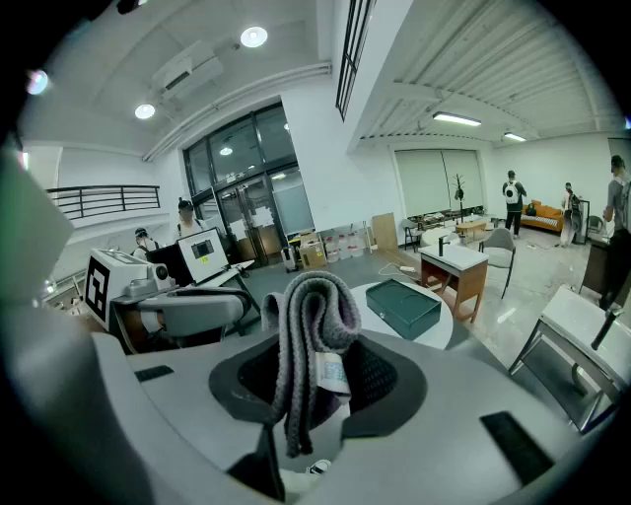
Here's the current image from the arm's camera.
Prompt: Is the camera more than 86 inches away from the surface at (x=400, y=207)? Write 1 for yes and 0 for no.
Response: 1

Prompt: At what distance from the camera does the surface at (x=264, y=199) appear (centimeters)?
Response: 373.9

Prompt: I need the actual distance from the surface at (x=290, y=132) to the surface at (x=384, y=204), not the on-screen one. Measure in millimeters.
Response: 2947

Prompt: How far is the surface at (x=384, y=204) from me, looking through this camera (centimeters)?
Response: 343.1

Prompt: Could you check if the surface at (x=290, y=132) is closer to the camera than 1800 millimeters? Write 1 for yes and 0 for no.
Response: 0

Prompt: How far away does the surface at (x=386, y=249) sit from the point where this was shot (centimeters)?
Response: 342.9

